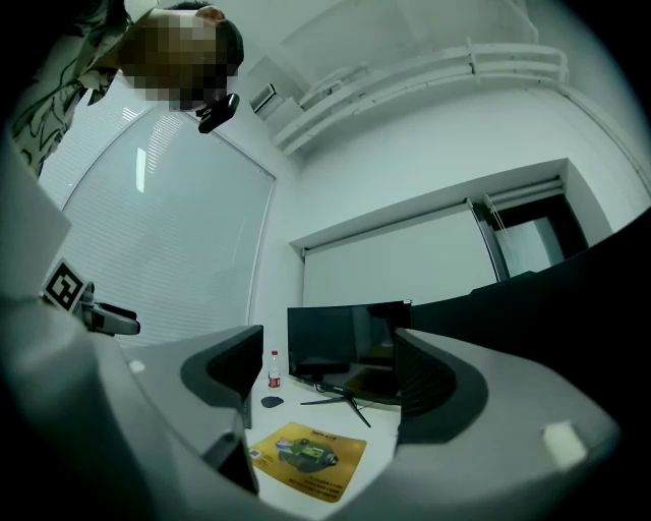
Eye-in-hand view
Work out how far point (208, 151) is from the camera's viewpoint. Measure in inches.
Looks like 31.1 inches.
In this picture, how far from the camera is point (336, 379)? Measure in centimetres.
The depth is 54.0 centimetres.
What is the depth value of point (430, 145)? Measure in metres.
It's about 0.787 metres away.
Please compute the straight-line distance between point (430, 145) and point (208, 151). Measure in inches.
About 60.4 inches.
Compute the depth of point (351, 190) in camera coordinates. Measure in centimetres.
It's about 105.9 centimetres away.
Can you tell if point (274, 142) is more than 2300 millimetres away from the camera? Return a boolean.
False
